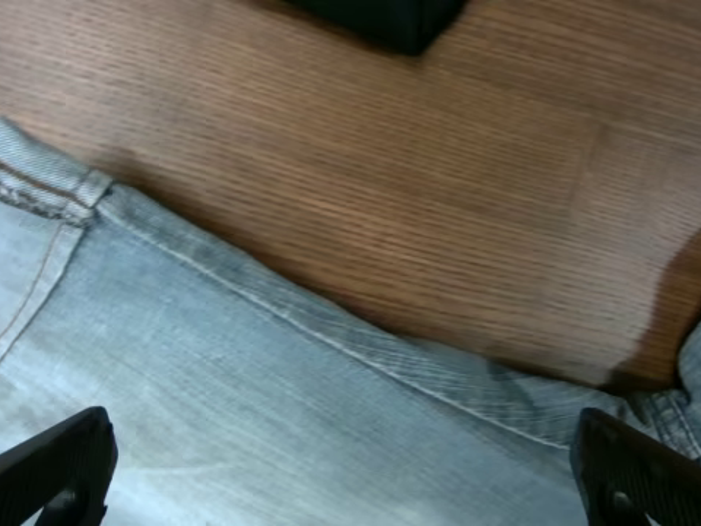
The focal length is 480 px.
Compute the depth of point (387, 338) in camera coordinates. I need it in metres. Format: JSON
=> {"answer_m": 0.204}
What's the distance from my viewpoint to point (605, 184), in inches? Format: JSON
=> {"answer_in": 8.1}
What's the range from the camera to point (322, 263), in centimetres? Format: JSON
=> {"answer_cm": 19.6}
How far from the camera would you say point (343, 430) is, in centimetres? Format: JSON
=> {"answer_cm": 20.9}
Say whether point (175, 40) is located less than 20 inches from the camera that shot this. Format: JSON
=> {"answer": true}
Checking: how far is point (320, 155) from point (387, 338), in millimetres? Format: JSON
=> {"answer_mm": 81}
